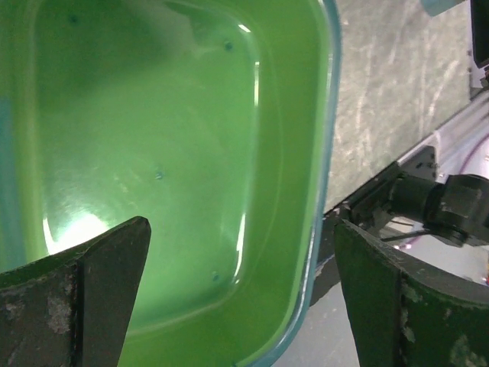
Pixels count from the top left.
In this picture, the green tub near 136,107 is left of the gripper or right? The answer is left.
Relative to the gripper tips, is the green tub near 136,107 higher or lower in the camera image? The green tub near 136,107 is higher in the camera image.
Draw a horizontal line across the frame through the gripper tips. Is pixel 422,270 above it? No.
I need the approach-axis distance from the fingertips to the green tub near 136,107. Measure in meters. Around 0.149 meters forward.
